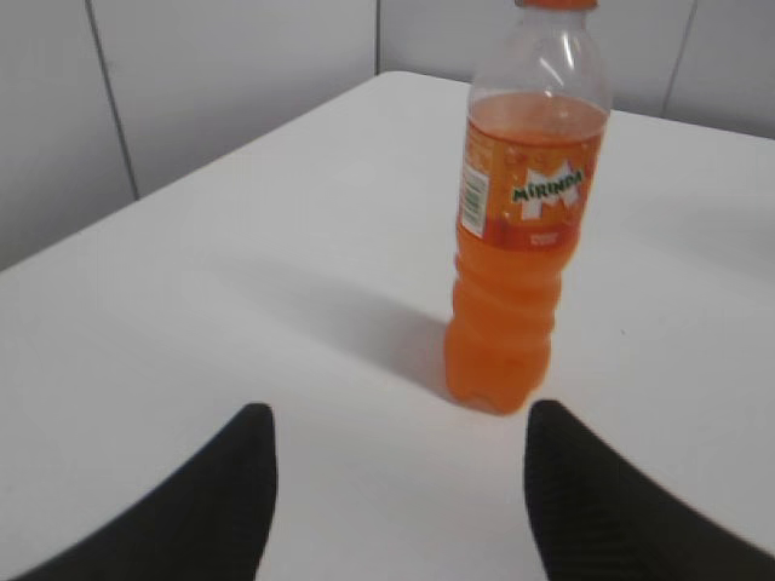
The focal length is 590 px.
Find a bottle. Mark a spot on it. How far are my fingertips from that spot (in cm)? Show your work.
Where the fingertips would meet: at (401, 446), depth ≈ 12.0 cm
Bottle: at (539, 99), depth ≈ 24.6 cm
Ahead = object depth − fingertip depth = 24.6 − 12.0 = 12.6 cm
Right of the fingertips ≈ 6.0 cm
Down from the fingertips ≈ -10.6 cm
Total distance = √(ahead² + right² + down²) = √(12.6² + 6.0² + (-10.6)²) = 17.5 cm
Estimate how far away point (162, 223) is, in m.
0.482
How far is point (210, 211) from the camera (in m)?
0.499
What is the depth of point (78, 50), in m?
0.463
